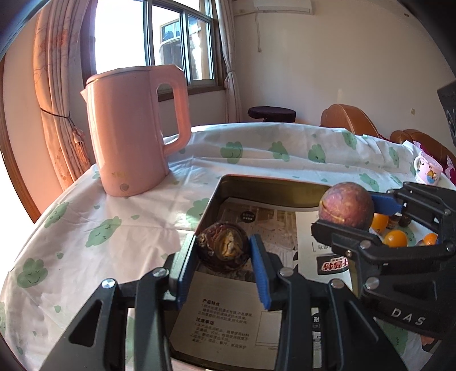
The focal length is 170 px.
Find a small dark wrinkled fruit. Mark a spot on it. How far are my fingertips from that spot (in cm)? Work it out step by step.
Where the fingertips would meet: at (222, 240), depth ≈ 13.1 cm
Small dark wrinkled fruit: at (224, 247), depth ≈ 10.4 cm
Ahead = object depth - fingertip depth = 10.4 - 13.1 = -2.7 cm
Right of the fingertips ≈ 0.1 cm
Down from the fingertips ≈ -0.3 cm
Distance = sqrt(ahead^2 + right^2 + down^2) = sqrt((-2.7)^2 + 0.1^2 + (-0.3)^2) = 2.7 cm
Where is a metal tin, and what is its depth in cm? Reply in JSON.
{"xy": [268, 182], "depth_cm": 20.6}
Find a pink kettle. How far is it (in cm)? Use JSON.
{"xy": [134, 128], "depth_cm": 23.5}
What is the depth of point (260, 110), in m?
1.844
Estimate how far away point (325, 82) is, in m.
1.662
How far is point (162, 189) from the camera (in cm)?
28.1
